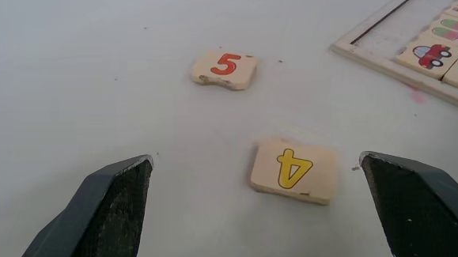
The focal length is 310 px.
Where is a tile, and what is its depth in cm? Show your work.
Position in the image: (300, 171)
Endpoints: (254, 163), (336, 178)
Size in pixels = sqrt((336 - 254)**2 + (178 - 163)**2) = 83 px
True size ~ 3.6 cm
Distance = focal length * true size / size in pixels = 310 * 3.6 / 83 = 13.4 cm
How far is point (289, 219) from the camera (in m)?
0.12
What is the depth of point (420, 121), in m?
0.15
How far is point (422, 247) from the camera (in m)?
0.07
